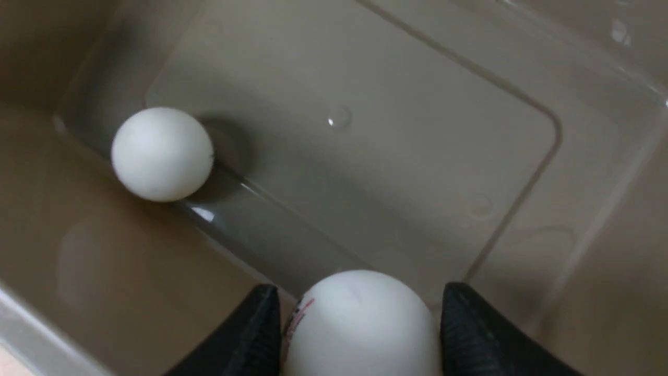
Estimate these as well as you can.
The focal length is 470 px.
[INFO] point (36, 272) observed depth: 15.1 centimeters.
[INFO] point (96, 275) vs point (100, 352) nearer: Point (100, 352).
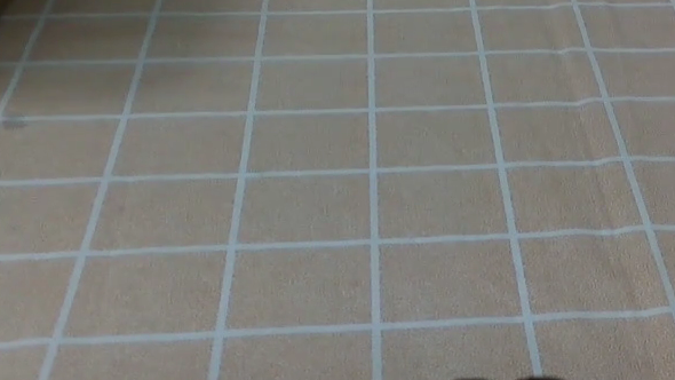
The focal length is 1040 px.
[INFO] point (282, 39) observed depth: 46.1 centimeters.
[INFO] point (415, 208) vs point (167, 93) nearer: Point (415, 208).
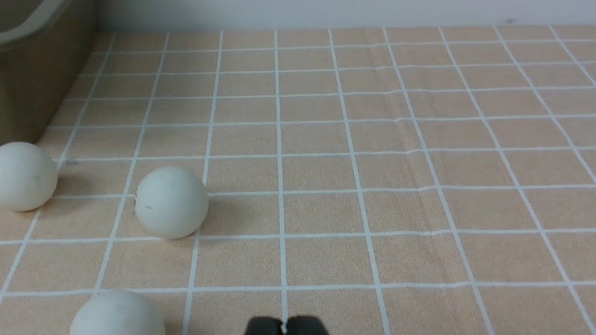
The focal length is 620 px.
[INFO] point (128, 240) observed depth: 34.2 centimeters.
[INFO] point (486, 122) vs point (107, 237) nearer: Point (107, 237).
